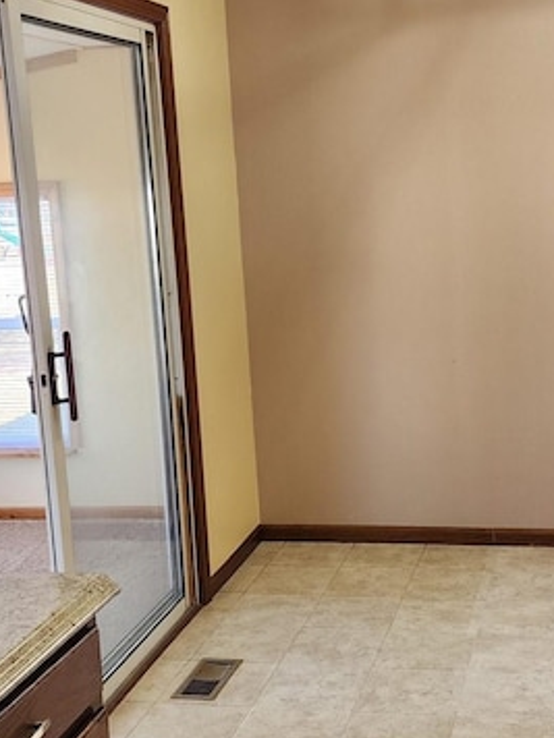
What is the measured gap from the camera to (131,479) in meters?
3.67

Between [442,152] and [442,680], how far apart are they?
6.74ft

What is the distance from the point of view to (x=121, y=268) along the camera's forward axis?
142 inches

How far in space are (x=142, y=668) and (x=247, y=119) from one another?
7.26 feet

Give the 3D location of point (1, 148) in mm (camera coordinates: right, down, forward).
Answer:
(-1290, -1040, 5314)

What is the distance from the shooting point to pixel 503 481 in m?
4.47

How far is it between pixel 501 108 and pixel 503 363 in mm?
1005

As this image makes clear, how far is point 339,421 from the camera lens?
4605mm

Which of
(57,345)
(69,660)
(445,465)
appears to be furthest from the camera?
(445,465)

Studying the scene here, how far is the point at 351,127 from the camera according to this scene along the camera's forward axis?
4.39m

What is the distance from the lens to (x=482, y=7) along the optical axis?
4.18 meters

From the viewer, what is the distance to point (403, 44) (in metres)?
4.29

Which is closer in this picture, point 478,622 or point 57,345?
point 57,345

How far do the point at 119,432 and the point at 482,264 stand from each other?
164 centimetres

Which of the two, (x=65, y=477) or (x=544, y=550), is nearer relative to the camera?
(x=65, y=477)

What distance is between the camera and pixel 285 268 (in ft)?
15.0

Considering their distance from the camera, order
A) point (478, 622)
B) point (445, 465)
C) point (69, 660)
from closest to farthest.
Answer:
point (69, 660) → point (478, 622) → point (445, 465)

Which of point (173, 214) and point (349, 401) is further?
point (349, 401)

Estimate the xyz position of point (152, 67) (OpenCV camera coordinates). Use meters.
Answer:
(-0.41, -1.02, 3.77)

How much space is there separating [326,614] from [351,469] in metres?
0.80

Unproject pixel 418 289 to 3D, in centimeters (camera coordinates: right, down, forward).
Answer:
(58, -32, 442)

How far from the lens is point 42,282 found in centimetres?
310

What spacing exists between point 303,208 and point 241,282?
404 mm
